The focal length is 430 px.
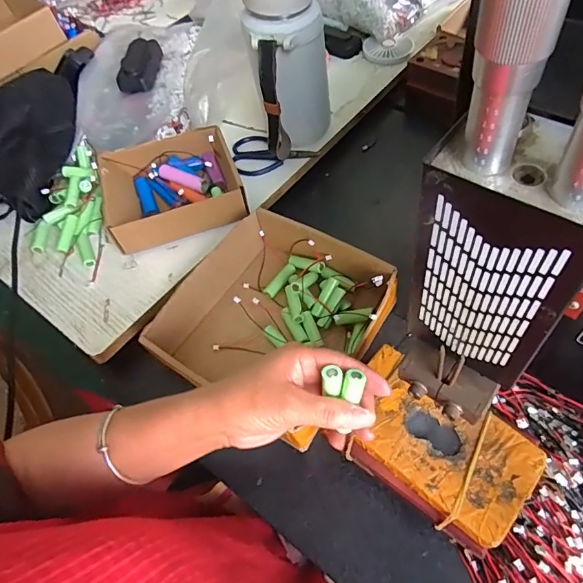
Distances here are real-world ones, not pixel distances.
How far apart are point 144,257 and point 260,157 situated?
212 mm

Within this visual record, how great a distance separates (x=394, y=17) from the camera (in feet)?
2.368

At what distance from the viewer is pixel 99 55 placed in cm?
72.7

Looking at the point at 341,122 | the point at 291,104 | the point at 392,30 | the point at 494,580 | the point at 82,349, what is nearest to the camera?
the point at 494,580

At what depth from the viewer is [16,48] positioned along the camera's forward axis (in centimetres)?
70.7

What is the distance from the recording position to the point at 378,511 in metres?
0.397

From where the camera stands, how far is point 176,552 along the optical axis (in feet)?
0.877

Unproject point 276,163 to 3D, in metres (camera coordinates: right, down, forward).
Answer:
(-0.019, -0.182, 0.615)

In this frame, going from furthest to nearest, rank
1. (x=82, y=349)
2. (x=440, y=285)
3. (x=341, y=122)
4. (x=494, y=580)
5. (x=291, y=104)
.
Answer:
(x=341, y=122)
(x=291, y=104)
(x=82, y=349)
(x=494, y=580)
(x=440, y=285)

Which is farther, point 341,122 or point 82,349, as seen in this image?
point 341,122

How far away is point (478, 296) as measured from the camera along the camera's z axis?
18.3cm

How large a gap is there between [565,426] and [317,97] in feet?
1.602

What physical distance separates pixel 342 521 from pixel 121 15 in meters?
1.062

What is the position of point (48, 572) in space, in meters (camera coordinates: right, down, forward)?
(-0.118, 0.138, 0.233)

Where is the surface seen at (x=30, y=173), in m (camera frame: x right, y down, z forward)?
(-0.318, -0.148, 0.571)

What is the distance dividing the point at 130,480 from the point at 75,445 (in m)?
0.050

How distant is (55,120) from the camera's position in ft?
2.041

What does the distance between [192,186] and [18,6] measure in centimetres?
50.5

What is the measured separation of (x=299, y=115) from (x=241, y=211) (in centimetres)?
16.3

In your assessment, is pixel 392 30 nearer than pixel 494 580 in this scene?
No

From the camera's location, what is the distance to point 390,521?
390 millimetres

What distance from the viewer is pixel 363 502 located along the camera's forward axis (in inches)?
15.88
